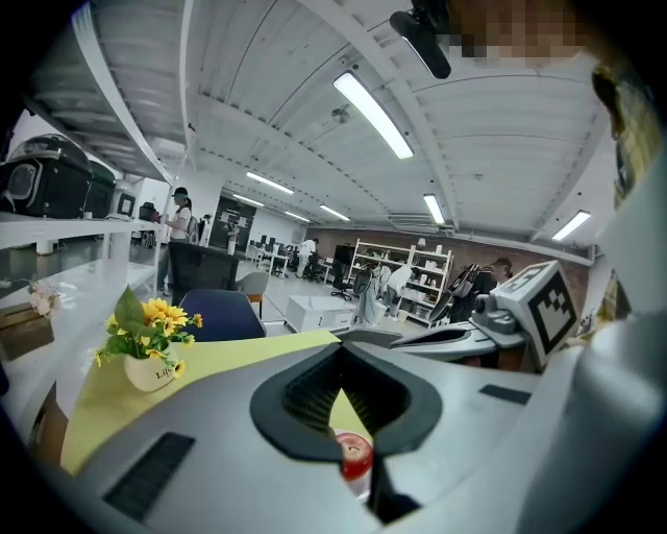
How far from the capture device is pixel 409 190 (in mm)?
3002

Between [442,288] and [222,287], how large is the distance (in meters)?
4.228

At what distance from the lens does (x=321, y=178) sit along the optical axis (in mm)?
3484

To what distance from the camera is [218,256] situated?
0.858 metres

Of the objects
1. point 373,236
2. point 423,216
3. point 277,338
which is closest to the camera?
point 277,338

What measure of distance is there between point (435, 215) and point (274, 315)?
141.78 inches

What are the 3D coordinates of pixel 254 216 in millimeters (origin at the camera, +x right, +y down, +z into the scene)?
(-2682, -1659, 4769)

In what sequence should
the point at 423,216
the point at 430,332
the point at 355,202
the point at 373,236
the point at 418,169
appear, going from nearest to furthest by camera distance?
the point at 430,332 → the point at 418,169 → the point at 423,216 → the point at 355,202 → the point at 373,236

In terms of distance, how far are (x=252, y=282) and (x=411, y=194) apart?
3493 mm

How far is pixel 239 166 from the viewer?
3.410m

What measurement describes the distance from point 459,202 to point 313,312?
3.545 metres

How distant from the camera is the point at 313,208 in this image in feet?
16.078

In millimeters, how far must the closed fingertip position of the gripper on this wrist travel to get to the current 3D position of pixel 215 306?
768

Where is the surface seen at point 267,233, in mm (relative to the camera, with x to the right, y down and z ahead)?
(-2249, -1096, 4887)

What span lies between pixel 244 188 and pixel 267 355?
19.395ft

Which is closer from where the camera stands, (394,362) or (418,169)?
(394,362)

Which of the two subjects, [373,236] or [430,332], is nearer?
[430,332]

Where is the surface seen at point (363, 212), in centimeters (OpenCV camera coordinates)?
(89.6, -178.3, 499.1)

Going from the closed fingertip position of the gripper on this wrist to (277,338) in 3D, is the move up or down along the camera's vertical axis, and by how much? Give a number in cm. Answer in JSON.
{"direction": "down", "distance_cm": 21.8}

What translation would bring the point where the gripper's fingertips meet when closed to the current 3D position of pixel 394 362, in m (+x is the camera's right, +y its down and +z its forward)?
(0.022, -0.004, -0.039)

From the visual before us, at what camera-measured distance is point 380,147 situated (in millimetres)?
2034

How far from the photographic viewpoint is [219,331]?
0.574 m

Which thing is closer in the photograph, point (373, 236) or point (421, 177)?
point (421, 177)

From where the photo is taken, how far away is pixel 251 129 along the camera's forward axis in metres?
1.878

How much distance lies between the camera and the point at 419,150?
1824 millimetres

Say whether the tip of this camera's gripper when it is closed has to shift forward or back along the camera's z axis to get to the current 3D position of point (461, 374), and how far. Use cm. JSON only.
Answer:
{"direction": "back", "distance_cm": 6.3}

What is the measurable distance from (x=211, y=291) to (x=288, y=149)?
287.6 centimetres
